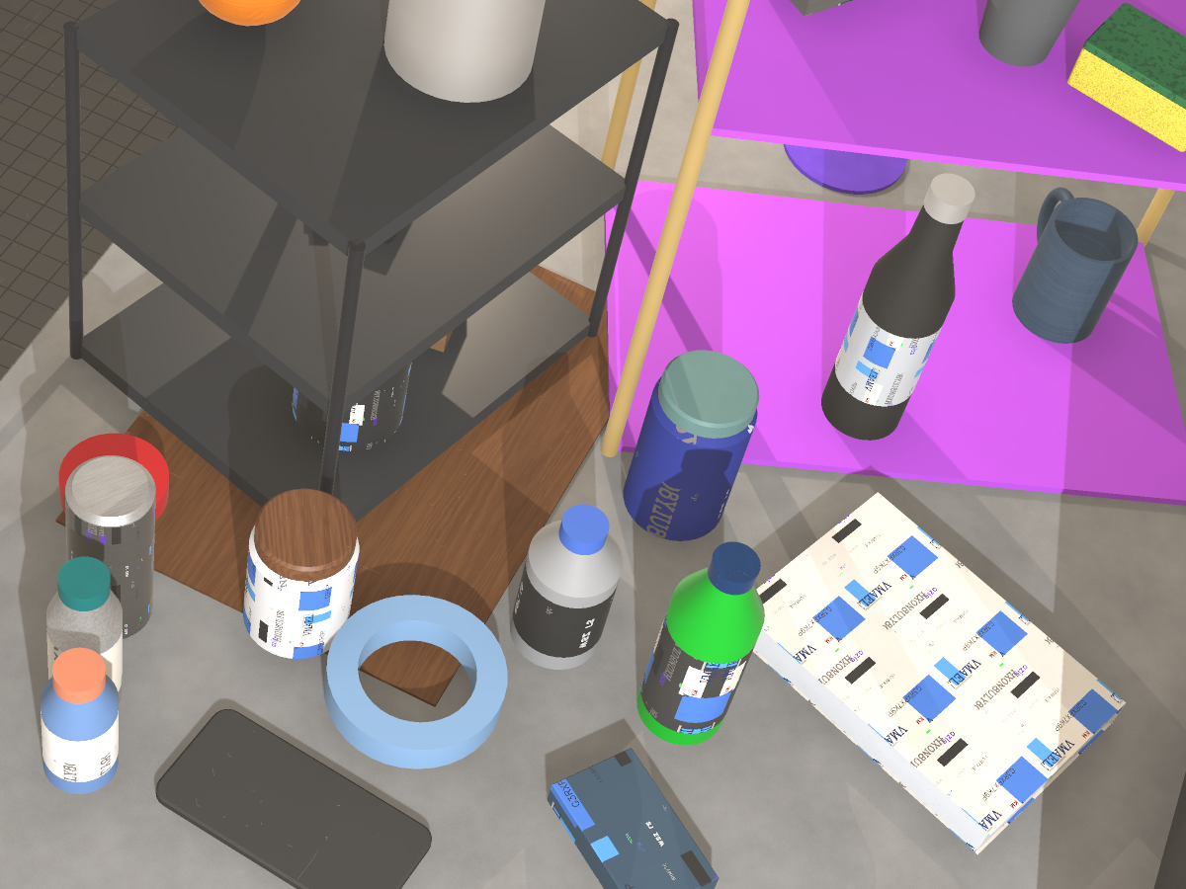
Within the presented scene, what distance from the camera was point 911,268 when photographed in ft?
4.90

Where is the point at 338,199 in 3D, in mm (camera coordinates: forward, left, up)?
(1264, 145, 140)

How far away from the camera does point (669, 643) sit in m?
1.37

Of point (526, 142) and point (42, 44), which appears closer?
point (526, 142)

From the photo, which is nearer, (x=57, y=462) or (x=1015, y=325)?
(x=57, y=462)

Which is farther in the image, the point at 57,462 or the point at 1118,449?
the point at 1118,449

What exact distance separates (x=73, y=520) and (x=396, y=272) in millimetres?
265

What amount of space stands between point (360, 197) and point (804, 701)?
46.5cm

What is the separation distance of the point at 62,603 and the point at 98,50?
326 mm

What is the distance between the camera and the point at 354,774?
138.5 cm

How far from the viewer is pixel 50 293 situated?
2568mm

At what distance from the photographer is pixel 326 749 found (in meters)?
1.39

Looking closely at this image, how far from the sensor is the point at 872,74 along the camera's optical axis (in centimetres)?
138.7

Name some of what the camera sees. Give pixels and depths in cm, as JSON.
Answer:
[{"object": "can", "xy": [116, 529], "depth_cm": 131.5}, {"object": "phone", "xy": [290, 810], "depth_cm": 135.3}]

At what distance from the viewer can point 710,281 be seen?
5.543ft

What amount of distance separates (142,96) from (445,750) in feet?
1.44

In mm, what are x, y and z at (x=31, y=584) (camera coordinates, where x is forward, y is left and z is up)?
(1430, 362, -90)

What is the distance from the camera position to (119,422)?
1.52 meters
